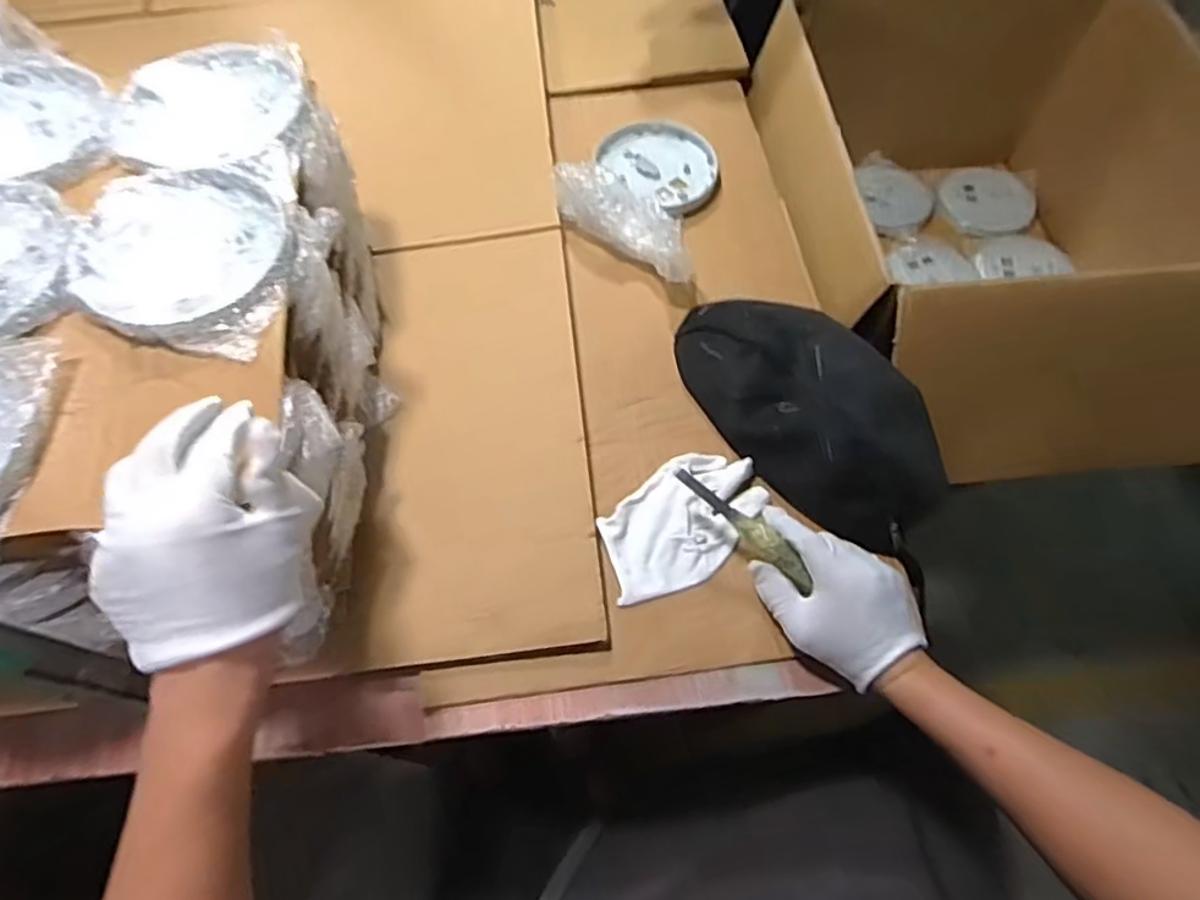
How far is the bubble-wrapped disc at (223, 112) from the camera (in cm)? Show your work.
Endpoints: (113, 127), (307, 84)
Actual span ≈ 15.4 cm
Apparent span = √((307 - 113)² + (127 - 84)²) = 199 px
Focal length ≈ 690 px
Depth = focal length × actual span / apparent span = 690 × 15.4 / 199 = 53.4 cm
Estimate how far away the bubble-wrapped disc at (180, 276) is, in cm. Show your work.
Endpoints: (67, 261), (293, 261)
Actual span ≈ 15.3 cm
Apparent span = 293 - 67 = 226 px
Depth = focal length × actual span / apparent span = 690 × 15.3 / 226 = 46.7 cm
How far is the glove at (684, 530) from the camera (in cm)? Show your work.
Endpoints: (619, 606), (761, 487)
Actual span ≈ 15.8 cm
Apparent span = √((761 - 619)² + (606 - 487)²) = 185 px
Depth = focal length × actual span / apparent span = 690 × 15.8 / 185 = 58.9 cm
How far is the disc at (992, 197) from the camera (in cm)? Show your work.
Endpoints: (937, 200), (1036, 200)
Actual span ≈ 14.4 cm
Apparent span = 1036 - 937 = 99 px
Depth = focal length × actual span / apparent span = 690 × 14.4 / 99 = 100.4 cm
